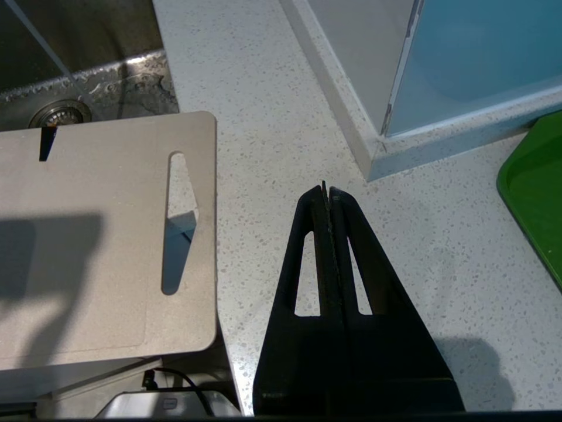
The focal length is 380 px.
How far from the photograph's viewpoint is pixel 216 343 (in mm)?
323

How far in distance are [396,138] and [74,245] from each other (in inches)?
12.41

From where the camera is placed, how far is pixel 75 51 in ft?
2.391

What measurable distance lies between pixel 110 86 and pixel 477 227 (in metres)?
0.694

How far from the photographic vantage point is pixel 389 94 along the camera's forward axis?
314 millimetres

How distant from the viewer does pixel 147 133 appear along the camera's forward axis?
15.93 inches

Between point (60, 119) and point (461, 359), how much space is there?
749mm

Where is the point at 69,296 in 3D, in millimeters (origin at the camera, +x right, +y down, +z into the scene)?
(-184, 75, 337)

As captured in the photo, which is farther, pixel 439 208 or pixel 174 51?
pixel 174 51

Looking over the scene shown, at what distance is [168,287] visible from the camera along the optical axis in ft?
1.117

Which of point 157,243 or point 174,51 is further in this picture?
point 174,51

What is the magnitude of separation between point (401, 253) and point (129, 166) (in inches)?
10.94

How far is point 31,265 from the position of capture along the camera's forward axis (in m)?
0.349

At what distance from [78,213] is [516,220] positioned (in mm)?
413

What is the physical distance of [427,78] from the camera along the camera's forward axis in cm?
30.1

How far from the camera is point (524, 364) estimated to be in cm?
29.3

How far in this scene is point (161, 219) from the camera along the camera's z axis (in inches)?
14.32

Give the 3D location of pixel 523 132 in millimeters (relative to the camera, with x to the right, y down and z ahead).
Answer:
(254, -82, 388)

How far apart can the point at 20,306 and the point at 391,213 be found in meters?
0.340

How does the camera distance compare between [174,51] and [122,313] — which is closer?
[122,313]

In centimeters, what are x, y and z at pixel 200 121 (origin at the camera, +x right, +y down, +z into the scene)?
(-8.6, -9.6, 41.3)
